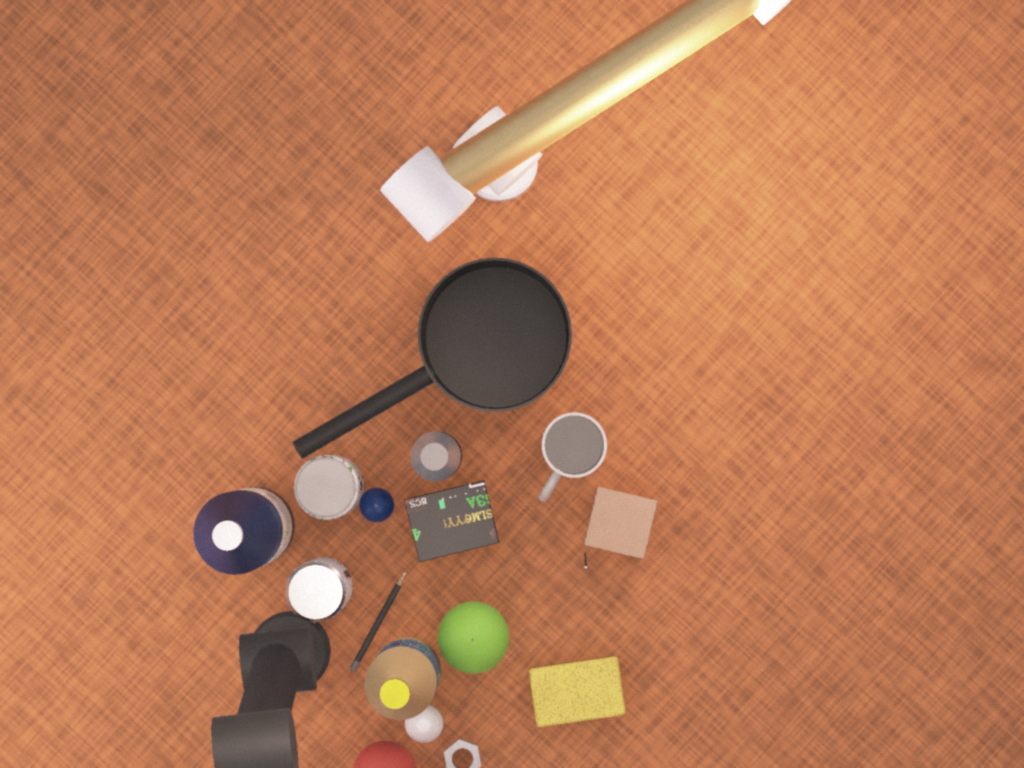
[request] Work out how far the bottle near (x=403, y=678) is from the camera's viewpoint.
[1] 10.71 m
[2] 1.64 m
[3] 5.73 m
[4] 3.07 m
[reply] 4
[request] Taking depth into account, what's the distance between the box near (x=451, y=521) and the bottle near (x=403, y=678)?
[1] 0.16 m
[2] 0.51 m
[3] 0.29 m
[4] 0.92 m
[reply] 3
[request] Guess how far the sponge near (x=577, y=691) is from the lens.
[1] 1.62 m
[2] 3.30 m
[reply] 2
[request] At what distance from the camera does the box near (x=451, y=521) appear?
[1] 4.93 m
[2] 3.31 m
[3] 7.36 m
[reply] 2
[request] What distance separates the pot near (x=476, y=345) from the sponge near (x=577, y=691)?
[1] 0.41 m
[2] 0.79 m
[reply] 1
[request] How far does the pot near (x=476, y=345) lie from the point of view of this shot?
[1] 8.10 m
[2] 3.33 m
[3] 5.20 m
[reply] 2
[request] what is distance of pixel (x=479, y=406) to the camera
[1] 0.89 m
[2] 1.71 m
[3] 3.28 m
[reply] 3
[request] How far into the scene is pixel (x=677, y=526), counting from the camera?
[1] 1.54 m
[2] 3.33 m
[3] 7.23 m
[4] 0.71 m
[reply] 2
